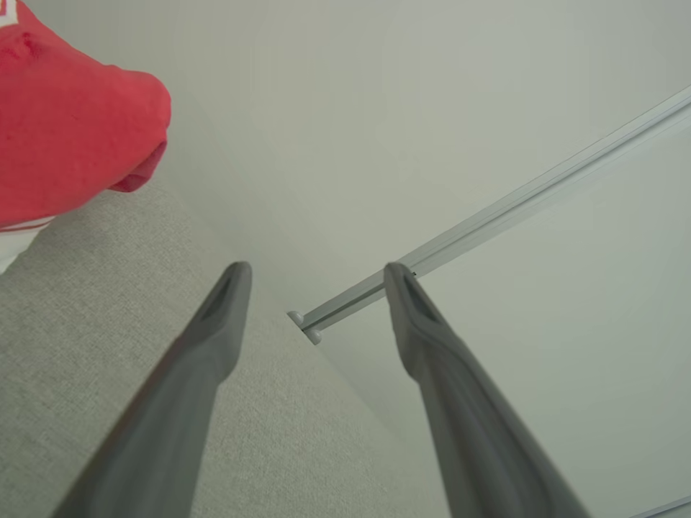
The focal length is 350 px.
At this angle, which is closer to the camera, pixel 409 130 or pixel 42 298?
pixel 42 298

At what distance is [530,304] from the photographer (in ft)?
2.55

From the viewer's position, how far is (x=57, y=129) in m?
0.16

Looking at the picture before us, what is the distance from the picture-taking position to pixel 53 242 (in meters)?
0.22

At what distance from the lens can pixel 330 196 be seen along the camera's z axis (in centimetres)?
68.1

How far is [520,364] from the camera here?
2.756 feet

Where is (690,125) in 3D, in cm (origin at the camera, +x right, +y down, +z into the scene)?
(59.6, -23.1, 59.8)

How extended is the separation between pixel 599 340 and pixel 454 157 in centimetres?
54.7

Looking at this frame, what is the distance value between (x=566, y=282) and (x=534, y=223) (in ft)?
0.52

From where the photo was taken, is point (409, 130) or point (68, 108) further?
point (409, 130)

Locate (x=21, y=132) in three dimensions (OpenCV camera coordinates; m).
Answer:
(-0.148, -0.058, 0.148)

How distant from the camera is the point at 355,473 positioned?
0.39 m

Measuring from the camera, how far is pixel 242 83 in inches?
23.64

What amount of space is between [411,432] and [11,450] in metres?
0.93

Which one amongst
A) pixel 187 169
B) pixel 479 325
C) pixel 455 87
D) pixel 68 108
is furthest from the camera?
pixel 479 325

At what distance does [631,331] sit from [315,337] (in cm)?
70.7

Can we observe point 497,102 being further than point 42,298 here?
Yes

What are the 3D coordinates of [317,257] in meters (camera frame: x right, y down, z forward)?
(-0.058, -0.002, 0.734)

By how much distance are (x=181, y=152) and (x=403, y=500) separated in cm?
66.9

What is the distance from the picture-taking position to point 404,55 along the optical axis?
0.58 meters

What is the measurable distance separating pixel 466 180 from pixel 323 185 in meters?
0.27

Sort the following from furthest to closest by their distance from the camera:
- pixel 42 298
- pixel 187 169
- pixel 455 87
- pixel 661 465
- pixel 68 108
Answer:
1. pixel 661 465
2. pixel 187 169
3. pixel 455 87
4. pixel 42 298
5. pixel 68 108

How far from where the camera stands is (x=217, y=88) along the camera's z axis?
23.80 inches
